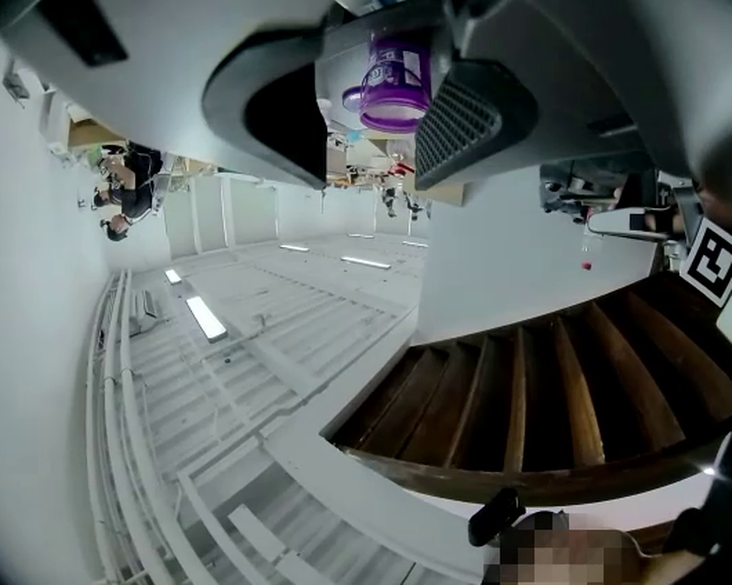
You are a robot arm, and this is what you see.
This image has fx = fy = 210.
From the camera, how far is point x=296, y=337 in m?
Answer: roughly 2.31 metres
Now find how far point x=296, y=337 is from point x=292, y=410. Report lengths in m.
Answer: roughly 1.22 metres
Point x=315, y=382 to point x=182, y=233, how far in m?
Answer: roughly 4.99 metres
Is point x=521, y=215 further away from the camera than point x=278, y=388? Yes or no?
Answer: no
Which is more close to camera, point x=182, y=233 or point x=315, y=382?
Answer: point x=315, y=382
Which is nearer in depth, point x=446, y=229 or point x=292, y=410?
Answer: point x=292, y=410
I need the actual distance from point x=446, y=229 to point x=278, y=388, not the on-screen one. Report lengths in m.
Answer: roughly 1.94 metres
